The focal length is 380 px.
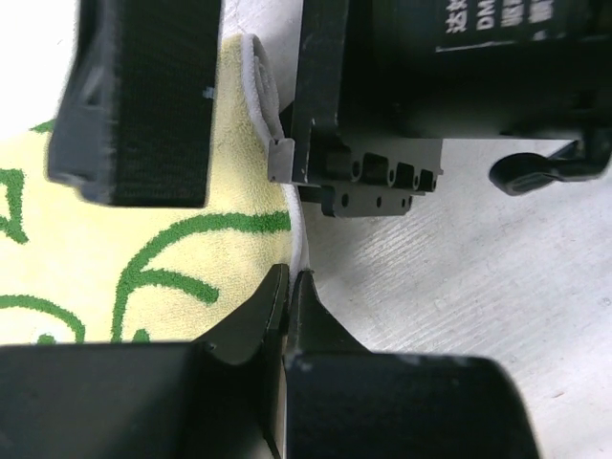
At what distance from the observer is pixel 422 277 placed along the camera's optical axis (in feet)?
0.65

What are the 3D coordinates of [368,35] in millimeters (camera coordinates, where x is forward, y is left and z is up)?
(68, -12, 36)

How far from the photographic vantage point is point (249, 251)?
0.576ft

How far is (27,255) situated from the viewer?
0.638 feet

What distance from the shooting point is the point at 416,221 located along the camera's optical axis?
0.622 ft

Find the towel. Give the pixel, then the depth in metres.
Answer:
(124,249), 0.189 metres

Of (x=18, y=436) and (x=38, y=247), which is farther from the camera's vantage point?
(x=38, y=247)

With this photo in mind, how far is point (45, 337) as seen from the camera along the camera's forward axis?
205 millimetres

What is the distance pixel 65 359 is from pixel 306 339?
5.2 centimetres

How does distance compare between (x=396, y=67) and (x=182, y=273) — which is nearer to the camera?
(x=396, y=67)

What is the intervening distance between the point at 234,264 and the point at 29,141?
0.12m

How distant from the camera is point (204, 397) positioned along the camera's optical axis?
39mm

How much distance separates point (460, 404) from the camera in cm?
3.0

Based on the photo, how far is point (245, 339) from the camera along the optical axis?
79mm

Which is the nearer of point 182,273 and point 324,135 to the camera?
point 324,135

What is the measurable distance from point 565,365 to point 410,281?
98 mm

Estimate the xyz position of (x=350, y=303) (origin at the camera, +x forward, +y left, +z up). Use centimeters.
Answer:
(20.3, -2.5, -3.8)

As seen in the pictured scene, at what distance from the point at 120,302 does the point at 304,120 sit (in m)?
0.17
